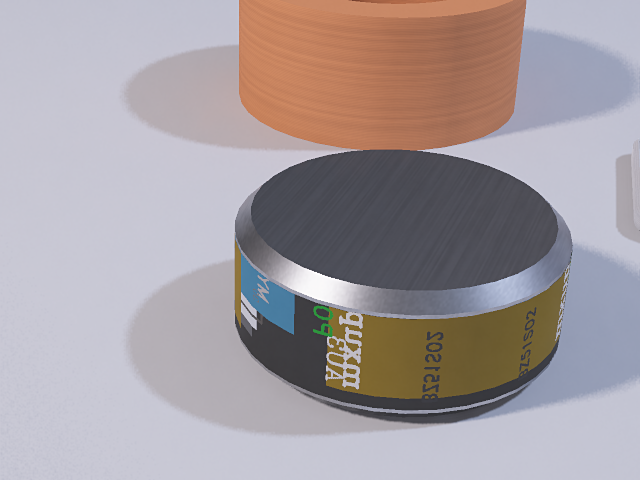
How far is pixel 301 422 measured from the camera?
0.290 metres

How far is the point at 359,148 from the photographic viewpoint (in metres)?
0.428

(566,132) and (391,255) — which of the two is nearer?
(391,255)

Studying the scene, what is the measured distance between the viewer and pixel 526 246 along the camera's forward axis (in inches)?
11.68

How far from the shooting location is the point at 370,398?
11.29 inches

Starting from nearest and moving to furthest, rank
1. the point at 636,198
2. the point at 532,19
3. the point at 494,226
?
the point at 494,226 → the point at 636,198 → the point at 532,19

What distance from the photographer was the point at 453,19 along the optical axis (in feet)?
1.345

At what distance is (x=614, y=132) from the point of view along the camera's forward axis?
449mm

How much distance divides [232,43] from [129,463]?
0.279 meters

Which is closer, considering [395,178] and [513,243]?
[513,243]

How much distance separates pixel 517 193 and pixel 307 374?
76mm

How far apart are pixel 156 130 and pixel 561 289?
0.619 ft

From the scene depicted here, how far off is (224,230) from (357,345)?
103mm

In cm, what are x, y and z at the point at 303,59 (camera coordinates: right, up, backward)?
(-0.6, 6.2, -42.1)

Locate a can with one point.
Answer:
[400, 281]

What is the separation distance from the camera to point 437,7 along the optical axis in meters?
0.416

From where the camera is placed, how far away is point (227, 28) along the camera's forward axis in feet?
1.763

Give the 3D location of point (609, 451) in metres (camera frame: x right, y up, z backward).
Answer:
(0.067, -0.049, -0.284)
